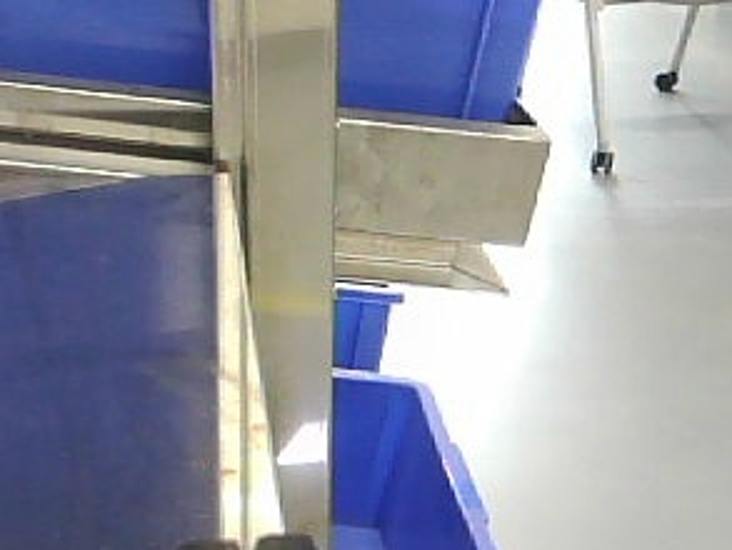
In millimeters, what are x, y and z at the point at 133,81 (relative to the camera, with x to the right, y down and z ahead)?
(-138, -115, 727)

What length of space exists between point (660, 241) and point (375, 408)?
55.14 inches

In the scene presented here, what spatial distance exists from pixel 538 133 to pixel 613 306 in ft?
5.230

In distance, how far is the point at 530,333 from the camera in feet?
7.153

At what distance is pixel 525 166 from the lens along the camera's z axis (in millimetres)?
739

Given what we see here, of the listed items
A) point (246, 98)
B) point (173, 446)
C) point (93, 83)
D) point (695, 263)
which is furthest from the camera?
point (695, 263)

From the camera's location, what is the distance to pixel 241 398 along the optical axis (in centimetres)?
43.9

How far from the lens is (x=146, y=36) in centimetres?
71.7

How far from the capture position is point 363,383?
4.263 feet

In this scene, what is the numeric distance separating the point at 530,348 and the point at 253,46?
1.564m

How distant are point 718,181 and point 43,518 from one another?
8.709ft

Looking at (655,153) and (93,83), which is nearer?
(93,83)

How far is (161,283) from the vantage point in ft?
1.724

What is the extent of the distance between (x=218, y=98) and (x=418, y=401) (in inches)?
27.12

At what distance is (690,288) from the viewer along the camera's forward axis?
236.7 centimetres

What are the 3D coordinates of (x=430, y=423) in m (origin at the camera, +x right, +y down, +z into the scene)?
(0.063, 0.149, 1.237)

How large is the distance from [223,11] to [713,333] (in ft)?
5.702

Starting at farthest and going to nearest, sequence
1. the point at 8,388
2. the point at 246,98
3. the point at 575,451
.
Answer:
the point at 575,451
the point at 246,98
the point at 8,388

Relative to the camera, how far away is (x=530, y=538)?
5.468ft

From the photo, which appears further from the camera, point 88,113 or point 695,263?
point 695,263

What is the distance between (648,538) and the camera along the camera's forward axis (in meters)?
1.680

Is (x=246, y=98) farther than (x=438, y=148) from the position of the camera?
No

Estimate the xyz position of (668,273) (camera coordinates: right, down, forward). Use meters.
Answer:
(0.569, -0.001, 2.430)
